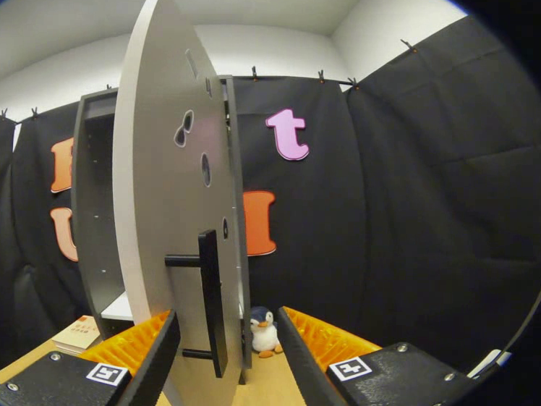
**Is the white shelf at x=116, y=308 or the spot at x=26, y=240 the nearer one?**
The white shelf at x=116, y=308.

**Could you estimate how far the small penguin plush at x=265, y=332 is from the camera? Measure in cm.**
Roughly 64.0 cm.

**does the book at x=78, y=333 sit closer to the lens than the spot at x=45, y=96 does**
Yes.

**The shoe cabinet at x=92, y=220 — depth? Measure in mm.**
Roughly 428 mm.

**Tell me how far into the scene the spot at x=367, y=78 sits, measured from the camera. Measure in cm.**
Roughly 87.8 cm.

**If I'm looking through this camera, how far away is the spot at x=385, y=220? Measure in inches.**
Roughly 36.1 in.

